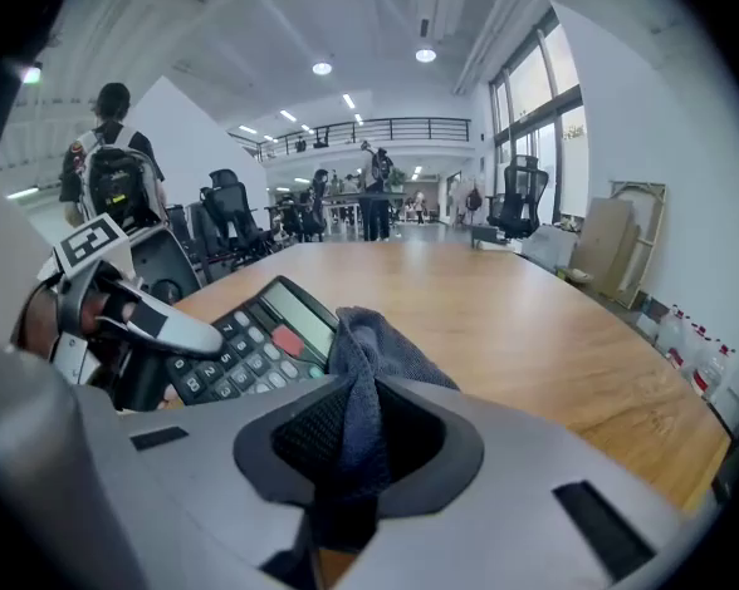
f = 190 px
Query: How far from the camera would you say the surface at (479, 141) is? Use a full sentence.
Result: The depth of the surface at (479, 141) is 12.8 feet.
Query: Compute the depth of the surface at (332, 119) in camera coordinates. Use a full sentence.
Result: Seen from the camera, the surface at (332, 119) lies at a depth of 15.2 feet.
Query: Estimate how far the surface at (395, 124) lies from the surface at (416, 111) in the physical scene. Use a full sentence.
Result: Measured in 3D, the distance from the surface at (416, 111) to the surface at (395, 124) is 2.6 feet.
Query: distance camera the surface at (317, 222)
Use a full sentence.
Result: Along the camera's viewing axis, the surface at (317, 222) is 7.8 feet out.
